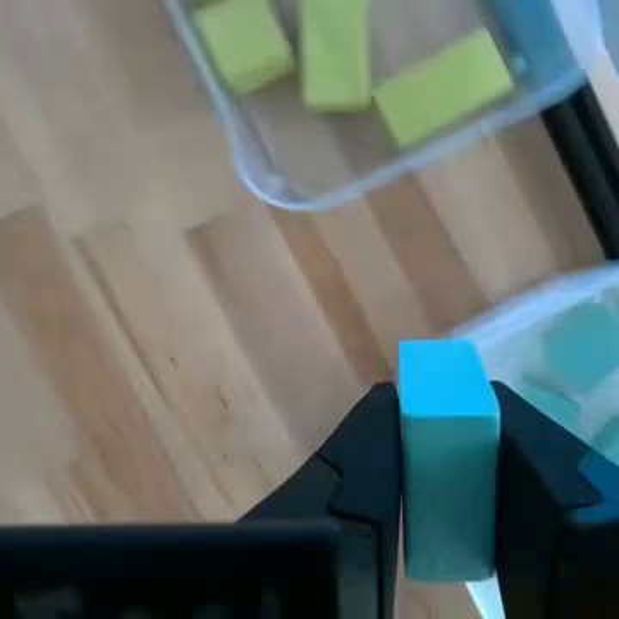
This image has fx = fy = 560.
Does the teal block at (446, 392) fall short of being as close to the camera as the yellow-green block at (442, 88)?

No.

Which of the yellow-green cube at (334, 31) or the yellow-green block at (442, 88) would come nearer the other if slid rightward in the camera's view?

The yellow-green cube.

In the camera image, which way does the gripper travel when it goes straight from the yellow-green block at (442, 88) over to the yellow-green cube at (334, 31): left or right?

Left.

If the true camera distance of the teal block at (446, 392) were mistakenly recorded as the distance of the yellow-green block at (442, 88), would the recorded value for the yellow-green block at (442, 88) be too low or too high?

Too low.

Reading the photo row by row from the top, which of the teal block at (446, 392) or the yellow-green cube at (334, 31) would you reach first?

The yellow-green cube.

